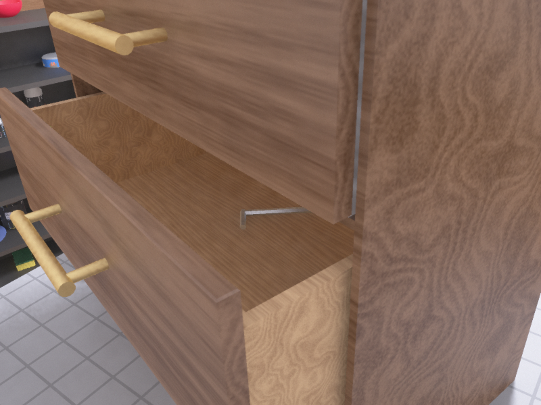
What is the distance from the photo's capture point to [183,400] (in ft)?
0.980

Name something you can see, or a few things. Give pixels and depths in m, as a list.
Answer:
- hex key (268,212): 0.505 m

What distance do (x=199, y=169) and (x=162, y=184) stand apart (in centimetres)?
5.1

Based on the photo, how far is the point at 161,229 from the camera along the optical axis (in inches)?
9.92

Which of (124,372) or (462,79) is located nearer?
(462,79)

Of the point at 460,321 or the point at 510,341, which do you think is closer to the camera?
the point at 460,321

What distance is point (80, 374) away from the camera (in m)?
0.528

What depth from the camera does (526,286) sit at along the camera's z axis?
1.359ft

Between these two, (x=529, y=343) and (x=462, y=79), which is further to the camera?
(x=529, y=343)

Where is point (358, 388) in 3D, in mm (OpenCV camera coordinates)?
(52, 109, 295)

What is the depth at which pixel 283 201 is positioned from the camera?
0.530 m

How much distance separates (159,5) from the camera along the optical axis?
0.296m

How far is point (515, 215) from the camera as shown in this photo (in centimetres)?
34.3

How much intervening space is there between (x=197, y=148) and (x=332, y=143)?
1.436 feet

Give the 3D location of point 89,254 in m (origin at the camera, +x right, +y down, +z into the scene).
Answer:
(-0.134, 0.038, 0.373)

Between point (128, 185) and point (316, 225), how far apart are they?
0.228m

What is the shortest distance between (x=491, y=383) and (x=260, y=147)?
13.46 inches

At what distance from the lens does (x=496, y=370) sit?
1.480ft
